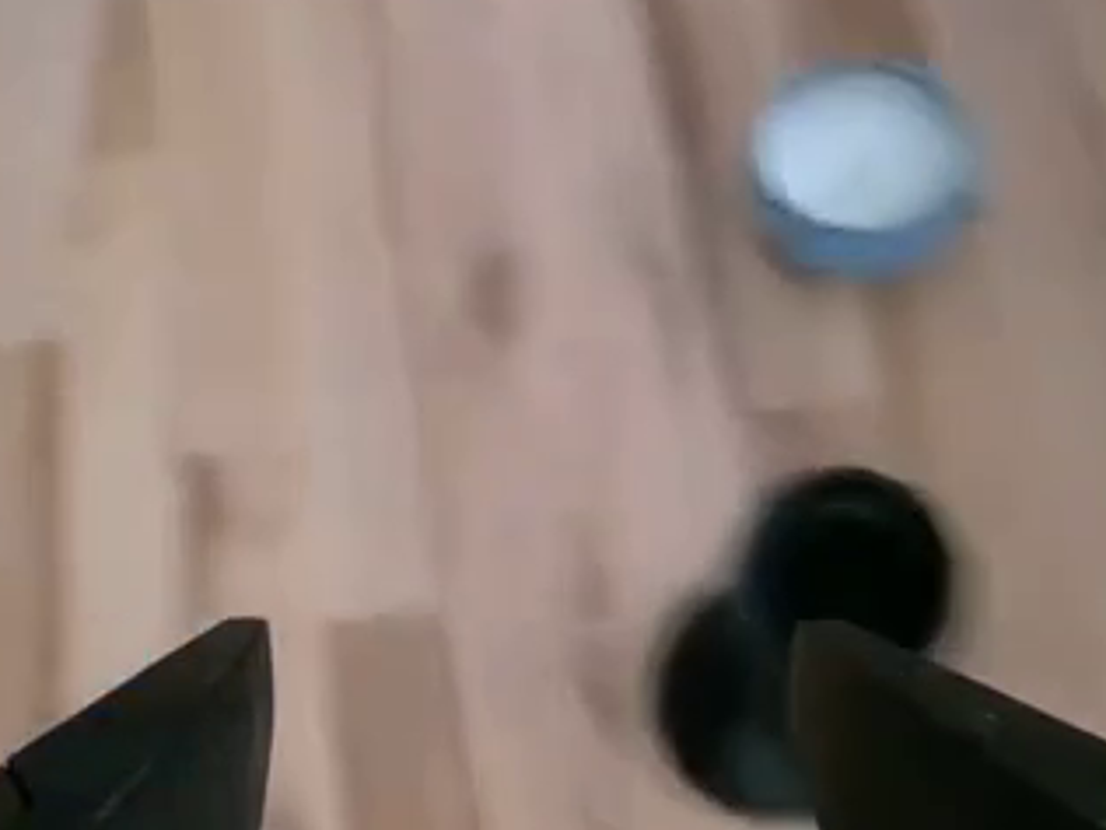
The width of the small blue-and-white patterned candle cup @ (862, 134) is 64 mm.
